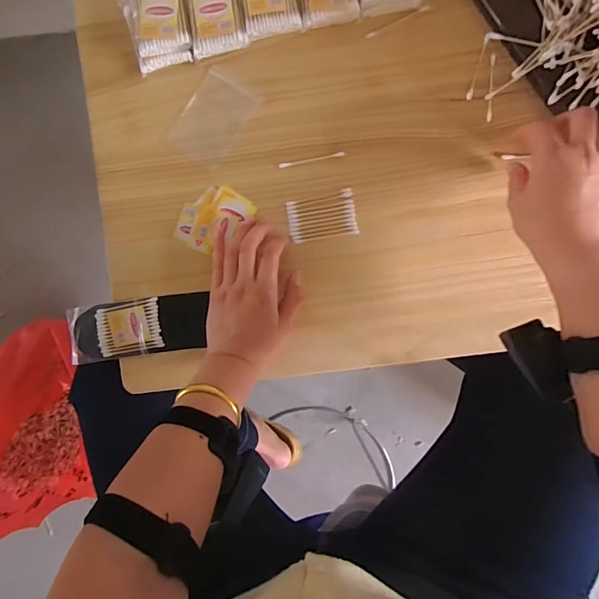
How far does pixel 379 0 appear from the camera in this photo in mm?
426

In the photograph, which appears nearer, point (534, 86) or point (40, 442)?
point (534, 86)

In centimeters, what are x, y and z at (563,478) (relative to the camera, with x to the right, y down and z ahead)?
(26.2, 17.9, 47.0)

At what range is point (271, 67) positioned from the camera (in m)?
0.446

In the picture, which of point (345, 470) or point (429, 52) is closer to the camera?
point (429, 52)

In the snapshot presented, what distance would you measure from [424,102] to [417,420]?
0.708m

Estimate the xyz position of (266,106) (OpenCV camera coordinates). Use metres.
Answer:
(-0.039, -0.213, 0.449)

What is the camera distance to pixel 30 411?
0.792 m

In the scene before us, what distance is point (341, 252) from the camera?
0.460 m

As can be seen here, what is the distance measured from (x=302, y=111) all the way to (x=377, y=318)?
0.240 metres

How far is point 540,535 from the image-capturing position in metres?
0.460

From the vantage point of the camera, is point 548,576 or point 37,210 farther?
point 37,210

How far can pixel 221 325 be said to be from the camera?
0.434m

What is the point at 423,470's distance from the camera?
52.0cm

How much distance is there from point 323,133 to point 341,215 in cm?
9.2

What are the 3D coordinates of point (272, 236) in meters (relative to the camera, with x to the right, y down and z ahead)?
(-0.031, -0.068, 0.443)

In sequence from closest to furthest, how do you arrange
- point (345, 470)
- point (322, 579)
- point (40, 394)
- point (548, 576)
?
point (322, 579), point (548, 576), point (40, 394), point (345, 470)

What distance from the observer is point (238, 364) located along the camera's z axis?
1.358 feet

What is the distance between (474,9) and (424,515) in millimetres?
542

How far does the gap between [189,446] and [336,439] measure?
2.341ft

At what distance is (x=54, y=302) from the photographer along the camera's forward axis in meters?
1.187

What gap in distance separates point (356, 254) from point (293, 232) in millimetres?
72

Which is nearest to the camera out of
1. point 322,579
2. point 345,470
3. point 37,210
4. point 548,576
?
point 322,579
